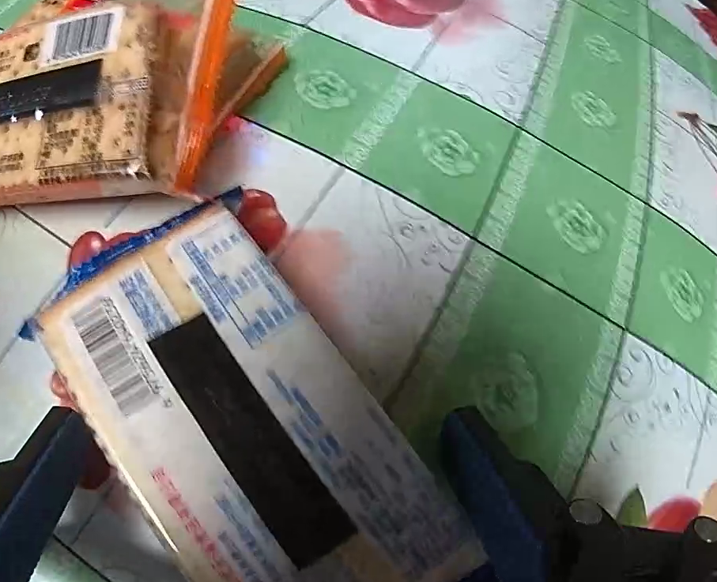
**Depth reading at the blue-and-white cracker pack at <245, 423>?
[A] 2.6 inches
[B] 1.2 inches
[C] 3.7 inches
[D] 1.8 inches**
[C]

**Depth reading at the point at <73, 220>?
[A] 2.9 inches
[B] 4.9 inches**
[B]

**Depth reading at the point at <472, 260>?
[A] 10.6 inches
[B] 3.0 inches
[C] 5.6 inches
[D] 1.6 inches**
[C]

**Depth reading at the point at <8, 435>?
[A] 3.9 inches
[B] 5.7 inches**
[A]

